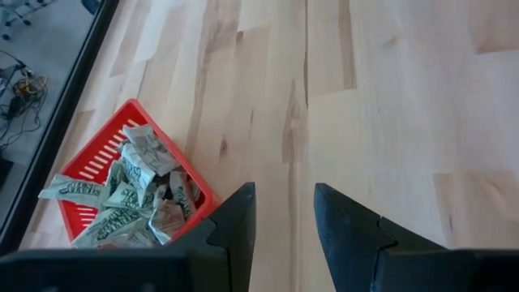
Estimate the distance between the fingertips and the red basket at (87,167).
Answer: 0.236 m.
